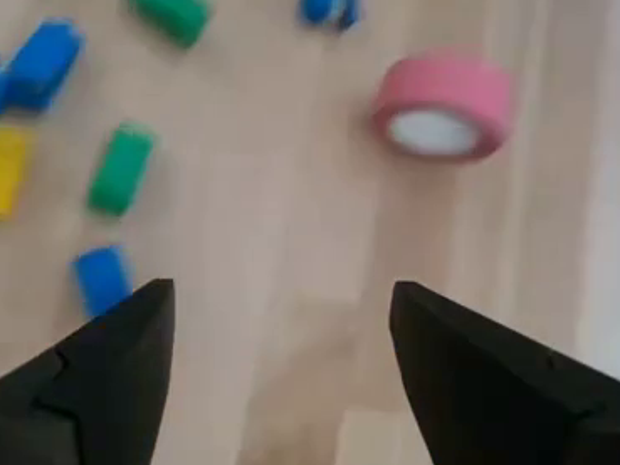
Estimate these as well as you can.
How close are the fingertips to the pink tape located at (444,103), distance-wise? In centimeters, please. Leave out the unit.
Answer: 15.9
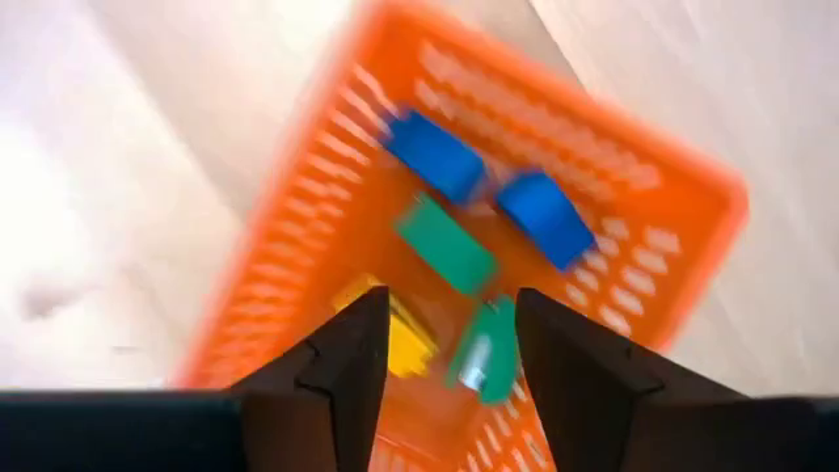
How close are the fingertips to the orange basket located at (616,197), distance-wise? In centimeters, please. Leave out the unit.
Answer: 8.0
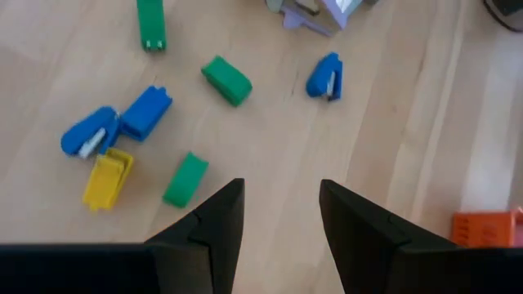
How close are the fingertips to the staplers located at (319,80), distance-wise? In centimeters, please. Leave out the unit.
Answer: 13.9
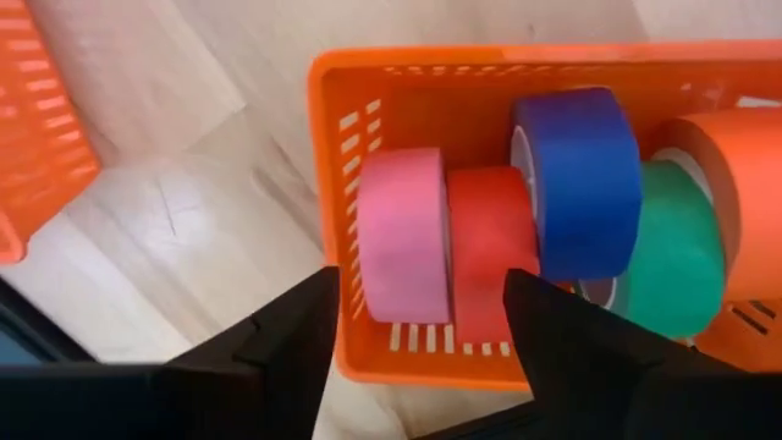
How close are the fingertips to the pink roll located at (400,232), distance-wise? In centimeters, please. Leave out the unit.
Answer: 1.8
